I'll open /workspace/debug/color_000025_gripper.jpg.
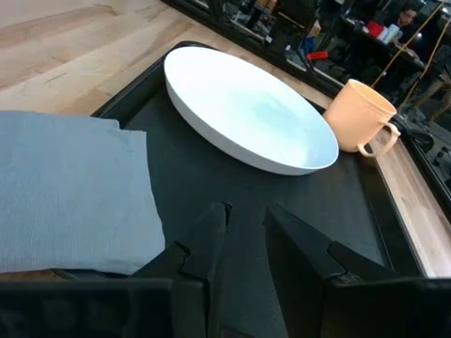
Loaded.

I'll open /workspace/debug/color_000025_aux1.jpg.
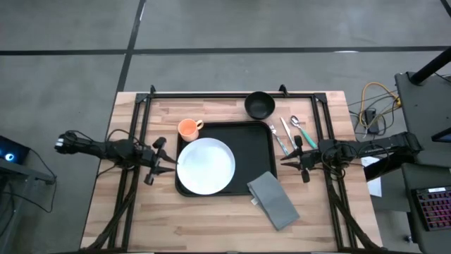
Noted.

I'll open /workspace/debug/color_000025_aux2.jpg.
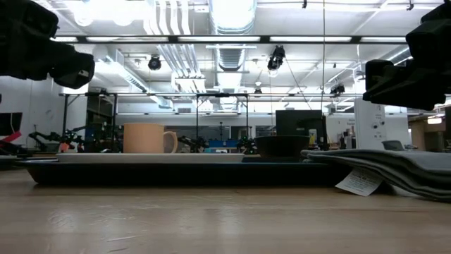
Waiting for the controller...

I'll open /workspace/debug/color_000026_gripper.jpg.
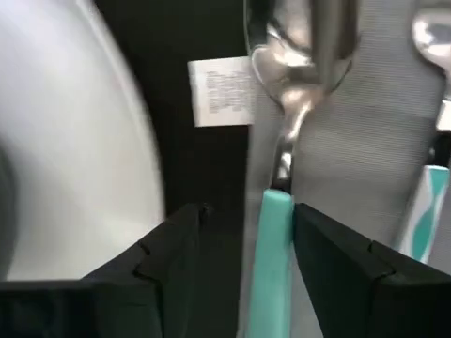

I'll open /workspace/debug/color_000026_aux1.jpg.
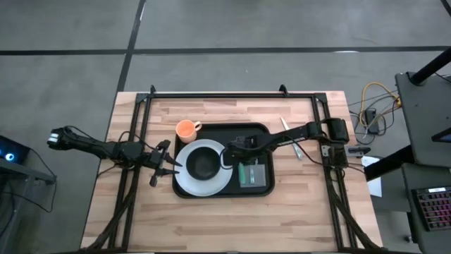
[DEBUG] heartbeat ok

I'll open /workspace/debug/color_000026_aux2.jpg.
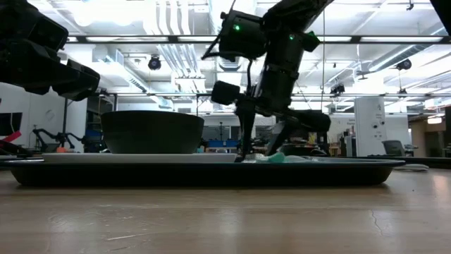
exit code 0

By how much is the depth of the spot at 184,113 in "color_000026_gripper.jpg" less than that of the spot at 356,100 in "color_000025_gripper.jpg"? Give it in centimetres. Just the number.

32.3

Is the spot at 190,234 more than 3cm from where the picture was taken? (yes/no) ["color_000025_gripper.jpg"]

Yes.

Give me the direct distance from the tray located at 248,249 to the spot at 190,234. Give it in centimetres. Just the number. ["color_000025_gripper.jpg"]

17.9

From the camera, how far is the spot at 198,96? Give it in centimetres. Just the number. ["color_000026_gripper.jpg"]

11.4

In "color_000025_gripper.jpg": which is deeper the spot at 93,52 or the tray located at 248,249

spot at 93,52

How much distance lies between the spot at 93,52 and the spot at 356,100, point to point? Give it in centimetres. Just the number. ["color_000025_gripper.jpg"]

35.7

